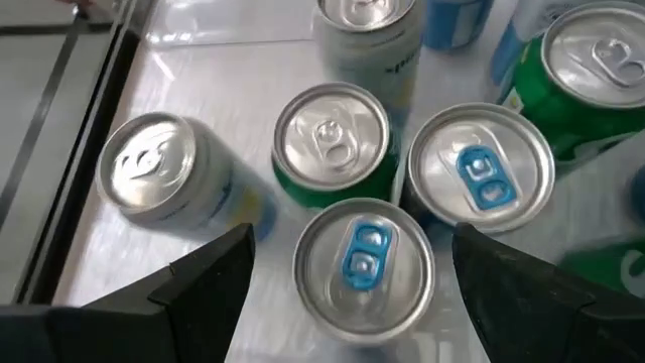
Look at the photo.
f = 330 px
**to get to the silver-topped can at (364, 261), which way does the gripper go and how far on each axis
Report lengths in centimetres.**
Right: 0.5 centimetres / down: 1.3 centimetres / forward: 0.8 centimetres.

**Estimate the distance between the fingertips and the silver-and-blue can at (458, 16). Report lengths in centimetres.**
22.5 centimetres.

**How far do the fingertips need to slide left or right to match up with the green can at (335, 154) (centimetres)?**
Left: 0.6 centimetres.

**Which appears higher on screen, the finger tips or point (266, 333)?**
The finger tips.

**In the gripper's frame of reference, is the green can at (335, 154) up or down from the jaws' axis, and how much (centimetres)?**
Up: 1.7 centimetres.

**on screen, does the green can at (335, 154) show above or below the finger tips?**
Above.

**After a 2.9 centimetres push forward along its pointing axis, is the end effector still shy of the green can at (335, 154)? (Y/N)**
Y.

